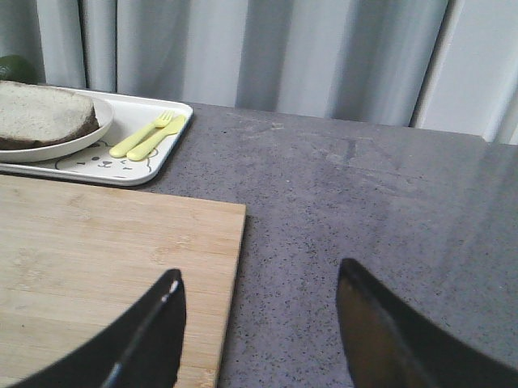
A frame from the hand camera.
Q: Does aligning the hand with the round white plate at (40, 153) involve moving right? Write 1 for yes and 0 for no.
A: 0
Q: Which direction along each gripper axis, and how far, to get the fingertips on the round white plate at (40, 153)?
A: 10.1 inches to the left; 2.3 inches down; 13.8 inches forward
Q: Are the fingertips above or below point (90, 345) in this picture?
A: above
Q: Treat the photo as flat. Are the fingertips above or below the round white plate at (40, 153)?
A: below
